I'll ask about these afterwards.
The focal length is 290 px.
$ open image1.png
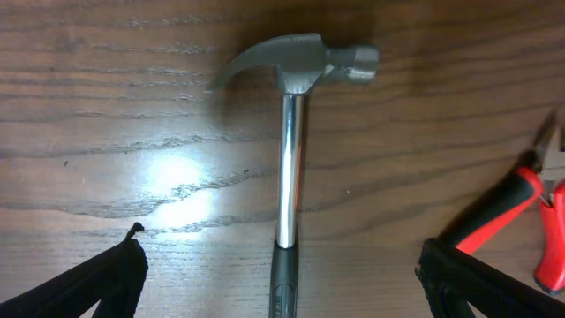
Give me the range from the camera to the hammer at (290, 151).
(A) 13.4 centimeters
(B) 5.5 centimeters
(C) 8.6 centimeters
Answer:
(A)
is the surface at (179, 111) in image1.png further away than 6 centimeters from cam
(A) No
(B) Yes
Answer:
(B)
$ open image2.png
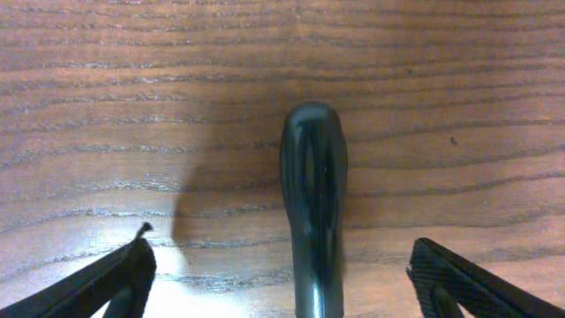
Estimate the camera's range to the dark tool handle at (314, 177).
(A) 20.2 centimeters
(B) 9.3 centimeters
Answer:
(B)
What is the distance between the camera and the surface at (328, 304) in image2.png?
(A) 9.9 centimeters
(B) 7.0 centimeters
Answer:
(A)
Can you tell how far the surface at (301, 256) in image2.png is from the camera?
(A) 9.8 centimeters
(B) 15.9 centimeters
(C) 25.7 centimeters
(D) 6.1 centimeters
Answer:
(A)
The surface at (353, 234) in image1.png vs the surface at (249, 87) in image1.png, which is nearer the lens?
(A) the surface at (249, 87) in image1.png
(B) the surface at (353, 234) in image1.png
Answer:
(A)
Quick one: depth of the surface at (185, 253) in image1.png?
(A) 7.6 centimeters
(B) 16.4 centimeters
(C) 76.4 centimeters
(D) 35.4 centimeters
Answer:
(B)
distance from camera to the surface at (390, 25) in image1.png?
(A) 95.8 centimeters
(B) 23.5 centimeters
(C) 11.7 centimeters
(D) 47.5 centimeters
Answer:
(C)
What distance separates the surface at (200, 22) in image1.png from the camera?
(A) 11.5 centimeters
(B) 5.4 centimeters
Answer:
(A)
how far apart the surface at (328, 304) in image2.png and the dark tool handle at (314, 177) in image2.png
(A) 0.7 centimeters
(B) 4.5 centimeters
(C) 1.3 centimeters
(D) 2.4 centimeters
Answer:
(B)
